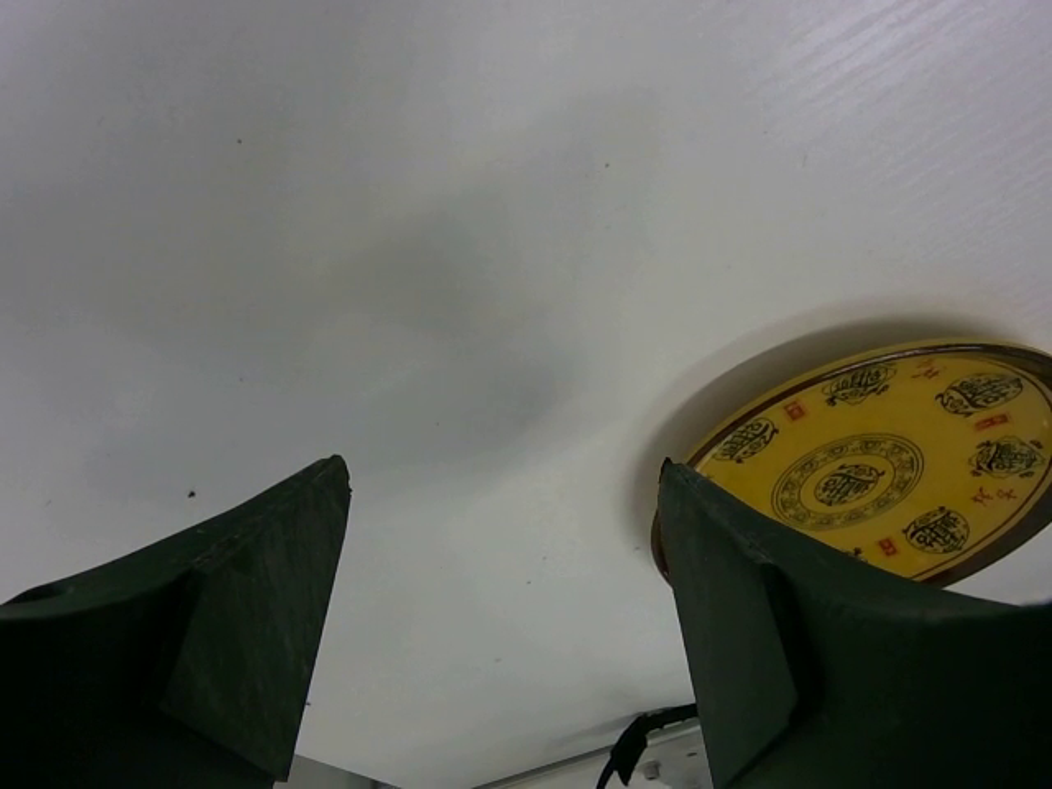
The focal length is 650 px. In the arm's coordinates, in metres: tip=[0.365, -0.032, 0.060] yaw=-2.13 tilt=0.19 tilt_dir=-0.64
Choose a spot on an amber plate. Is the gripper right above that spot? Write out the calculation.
Amber plate: at (904, 456)
Where the gripper would land: (505, 346)
Gap right in the image ~ 0.140 m
Gap up in the image ~ -0.052 m
Image right, in the arm's axes = (cos(yaw), sin(yaw)) = (cos(-2.13), sin(-2.13)) = (-0.531, -0.848)
Image up, in the arm's axes = (-sin(yaw), cos(yaw)) = (0.848, -0.531)
Move = gap right * image right + gap up * image up = 0.140 * (-0.531, -0.848) + (-0.052) * (0.848, -0.531) = (-0.118, -0.091) m
Target = tip + move = (0.365, -0.032) + (-0.118, -0.091) = (0.247, -0.123) m
Length of the move = sqrt((-0.118)**2 + (-0.091)**2) = 0.149 m
Lined up (within 0.02 m)? 0.149 >= 0.02, so no
